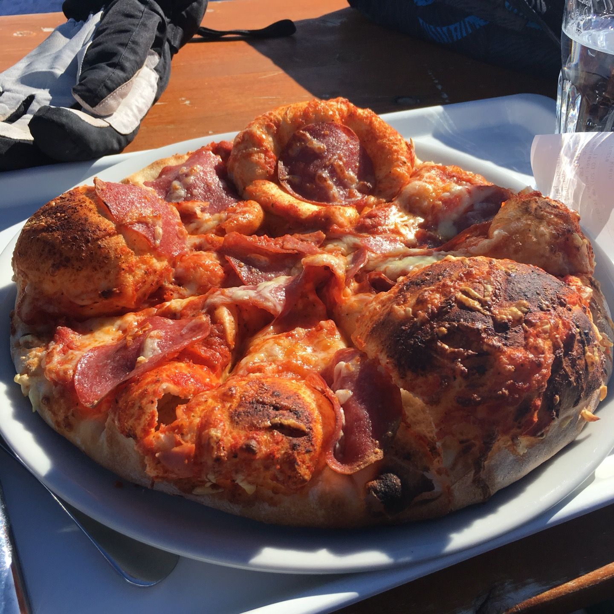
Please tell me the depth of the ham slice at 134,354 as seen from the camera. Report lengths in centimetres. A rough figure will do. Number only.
40
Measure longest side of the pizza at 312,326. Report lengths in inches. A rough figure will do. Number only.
10
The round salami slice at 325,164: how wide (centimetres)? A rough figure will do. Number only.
5
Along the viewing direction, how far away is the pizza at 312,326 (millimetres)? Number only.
420
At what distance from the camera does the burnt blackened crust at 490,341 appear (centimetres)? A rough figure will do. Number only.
36
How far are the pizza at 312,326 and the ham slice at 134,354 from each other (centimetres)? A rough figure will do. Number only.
8
